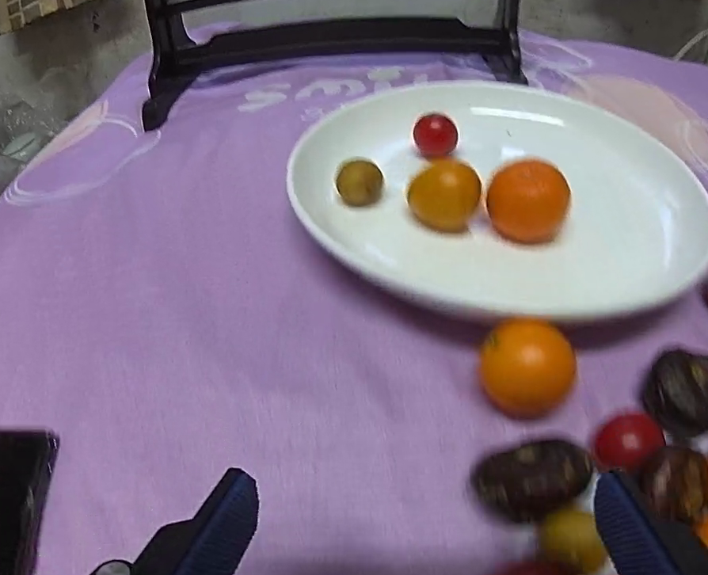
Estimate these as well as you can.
Q1. Depth of the spot at pixel (650, 22) from the viewer?
A1. About 87.6 cm from the camera.

Q2. How far is the spot at pixel (650, 22) from the spot at pixel (576, 147)?
A2. That's roughly 92.7 cm.

Q3. Please verify whether the lens is less than 93 cm from the spot at pixel (405, 36). Reply YES or NO.
A3. YES.

Q4. Check whether the distance from the camera to the spot at pixel (112, 31) exceeds 170 cm. Reply YES or NO.
A4. NO.

Q5. Judging by depth only, is the spot at pixel (314, 557) nearer to the viewer than the spot at pixel (432, 222)? Reply YES or NO.
A5. YES.

